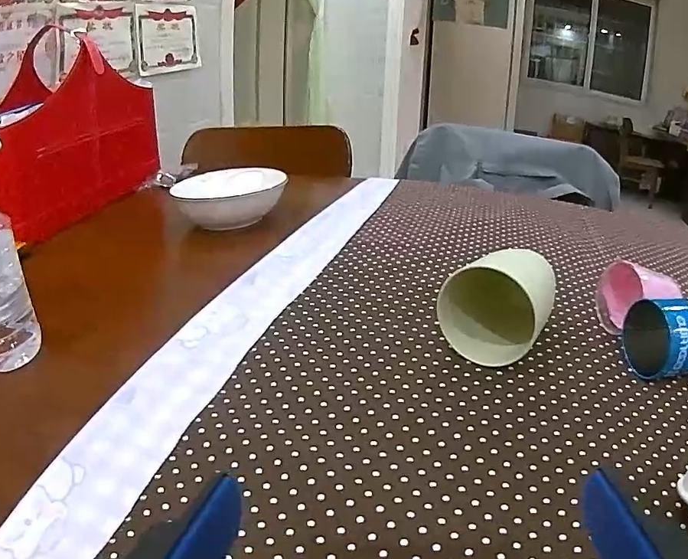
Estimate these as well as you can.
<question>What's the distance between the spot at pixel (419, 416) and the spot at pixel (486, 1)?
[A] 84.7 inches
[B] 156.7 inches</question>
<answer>B</answer>
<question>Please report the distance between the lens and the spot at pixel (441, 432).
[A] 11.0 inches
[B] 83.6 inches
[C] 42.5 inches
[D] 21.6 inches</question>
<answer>A</answer>
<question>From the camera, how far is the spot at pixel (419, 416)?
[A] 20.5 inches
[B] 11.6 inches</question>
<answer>B</answer>
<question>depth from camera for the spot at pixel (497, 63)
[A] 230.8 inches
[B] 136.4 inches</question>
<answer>B</answer>
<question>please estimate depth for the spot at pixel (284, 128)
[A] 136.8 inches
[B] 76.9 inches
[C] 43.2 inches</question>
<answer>C</answer>
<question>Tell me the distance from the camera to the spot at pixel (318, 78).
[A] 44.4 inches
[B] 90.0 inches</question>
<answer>B</answer>
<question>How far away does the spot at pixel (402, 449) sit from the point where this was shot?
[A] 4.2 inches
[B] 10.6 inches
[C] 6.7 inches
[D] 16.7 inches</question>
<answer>B</answer>
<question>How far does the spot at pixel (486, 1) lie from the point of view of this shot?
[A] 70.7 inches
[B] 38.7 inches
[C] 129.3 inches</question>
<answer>C</answer>
